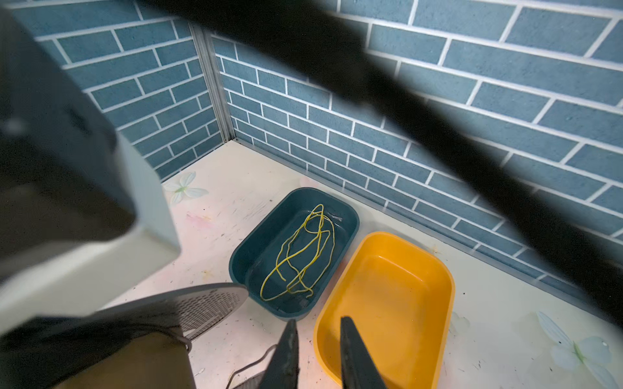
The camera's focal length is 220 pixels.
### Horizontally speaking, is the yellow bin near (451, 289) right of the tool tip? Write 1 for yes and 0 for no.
1

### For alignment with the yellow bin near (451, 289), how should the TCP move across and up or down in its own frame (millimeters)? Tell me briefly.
You'd move 220mm right and 186mm down.

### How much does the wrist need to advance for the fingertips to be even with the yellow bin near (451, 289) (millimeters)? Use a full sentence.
The forward offset of the yellow bin near (451, 289) from the gripper's fingertips along the gripper's axis is 194mm.

